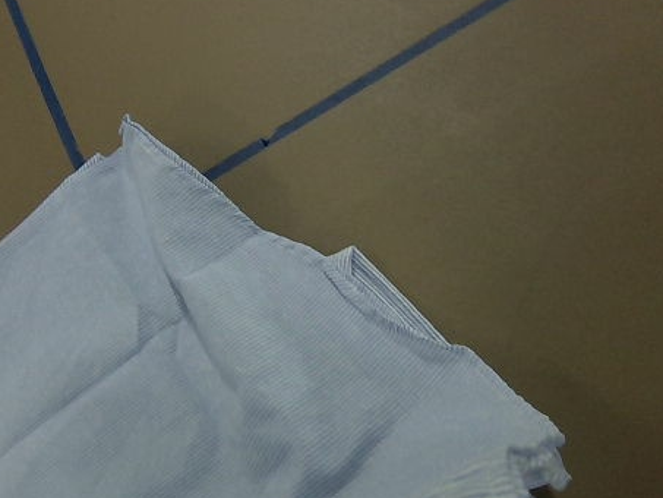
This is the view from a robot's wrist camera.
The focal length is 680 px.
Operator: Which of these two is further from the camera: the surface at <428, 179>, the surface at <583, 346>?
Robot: It's the surface at <428, 179>.
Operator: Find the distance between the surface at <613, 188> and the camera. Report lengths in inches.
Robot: I'd say 15.6 inches.
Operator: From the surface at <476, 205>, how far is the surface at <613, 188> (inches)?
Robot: Close to 3.0 inches.
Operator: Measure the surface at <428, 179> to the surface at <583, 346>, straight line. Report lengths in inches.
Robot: roughly 5.4 inches
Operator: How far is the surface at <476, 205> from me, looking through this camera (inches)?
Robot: I'd estimate 16.2 inches.
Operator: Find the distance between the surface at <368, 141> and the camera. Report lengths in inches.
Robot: Somewhere near 17.6 inches.
